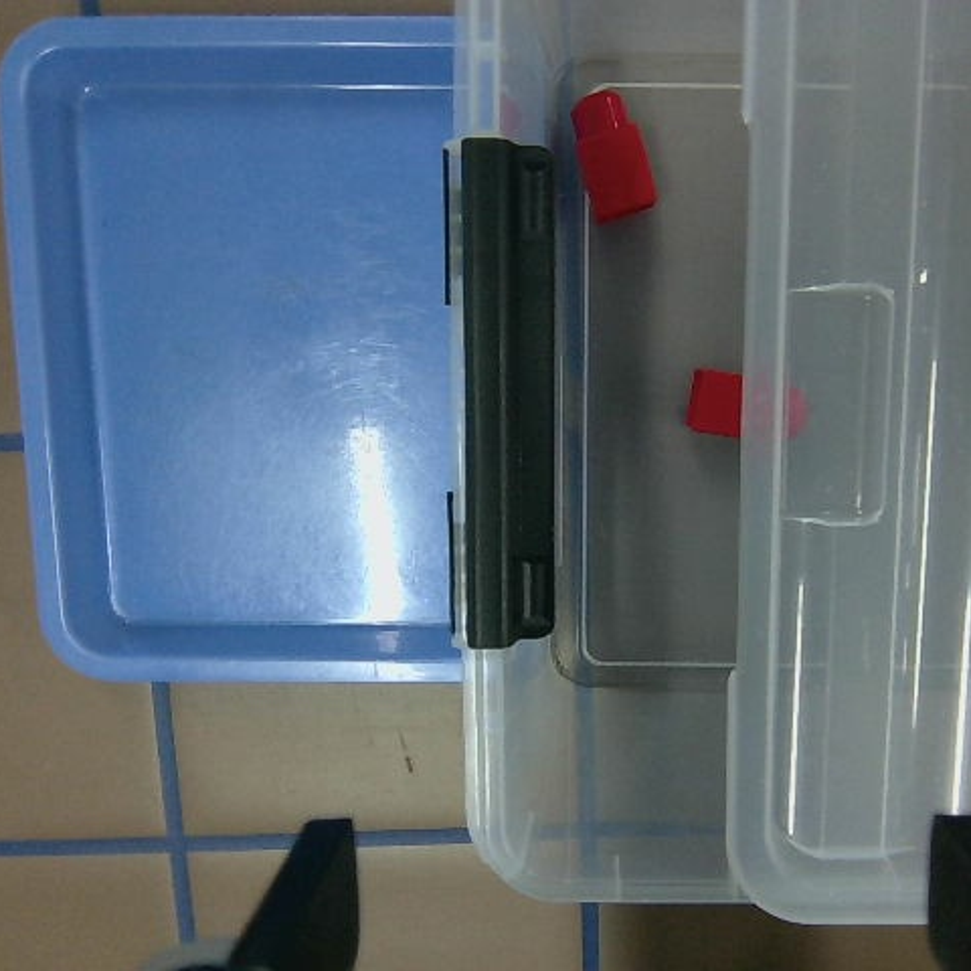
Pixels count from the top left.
Need the latch bar's length.
=> 17.7 cm.
How do the latch bar and the blue tray compare, which is closer to the camera?
=> The latch bar.
I'm wondering how far the blue tray located at column 229, row 365 is from the latch bar located at column 504, row 385.
=> 23.3 cm.
